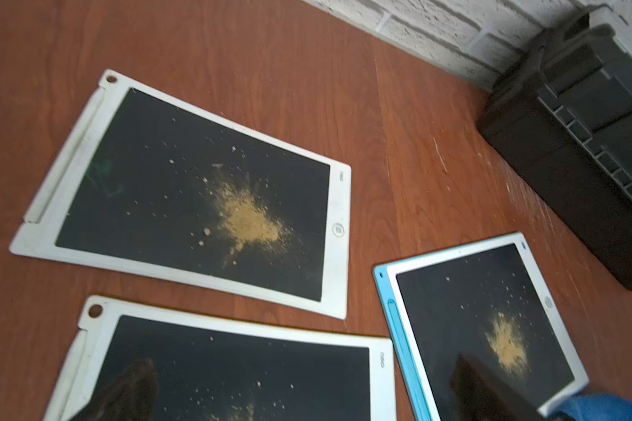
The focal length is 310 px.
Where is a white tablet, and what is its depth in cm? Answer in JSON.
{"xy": [235, 366], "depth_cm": 22.8}
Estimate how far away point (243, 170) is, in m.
0.292
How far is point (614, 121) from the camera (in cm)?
39.8
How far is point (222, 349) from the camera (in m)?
0.229
